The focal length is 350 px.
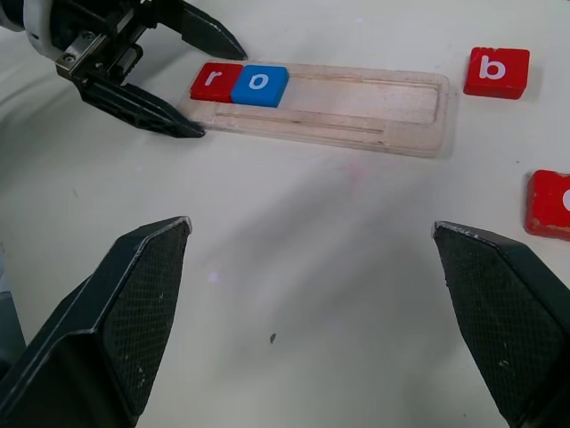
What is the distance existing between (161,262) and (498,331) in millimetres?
74

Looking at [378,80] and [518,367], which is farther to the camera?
[378,80]

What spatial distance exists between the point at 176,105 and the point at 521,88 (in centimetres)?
20.7

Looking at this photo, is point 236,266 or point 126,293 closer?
point 126,293

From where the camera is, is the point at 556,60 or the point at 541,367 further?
the point at 556,60

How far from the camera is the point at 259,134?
21.4 cm

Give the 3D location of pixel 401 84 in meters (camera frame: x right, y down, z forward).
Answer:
(0.072, -0.077, 0.208)

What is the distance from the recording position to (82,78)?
203mm

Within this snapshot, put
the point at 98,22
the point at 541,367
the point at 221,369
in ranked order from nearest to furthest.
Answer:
1. the point at 541,367
2. the point at 221,369
3. the point at 98,22

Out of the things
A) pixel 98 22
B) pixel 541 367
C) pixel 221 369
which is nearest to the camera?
pixel 541 367

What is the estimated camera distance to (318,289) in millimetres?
161

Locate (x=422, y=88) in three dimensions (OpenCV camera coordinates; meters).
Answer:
(0.082, -0.073, 0.203)

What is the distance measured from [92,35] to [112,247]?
19.0cm

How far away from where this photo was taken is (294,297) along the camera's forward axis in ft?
0.533

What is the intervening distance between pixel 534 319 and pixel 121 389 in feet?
0.246

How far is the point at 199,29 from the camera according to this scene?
246mm

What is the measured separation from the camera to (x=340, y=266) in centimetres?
16.2

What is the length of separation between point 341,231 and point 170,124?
0.127 meters

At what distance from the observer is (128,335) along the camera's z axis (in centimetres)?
6.4

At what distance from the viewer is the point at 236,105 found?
22.9 cm

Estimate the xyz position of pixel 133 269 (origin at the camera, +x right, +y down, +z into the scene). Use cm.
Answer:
(-2.8, 1.1, 6.7)

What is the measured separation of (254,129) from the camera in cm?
21.6
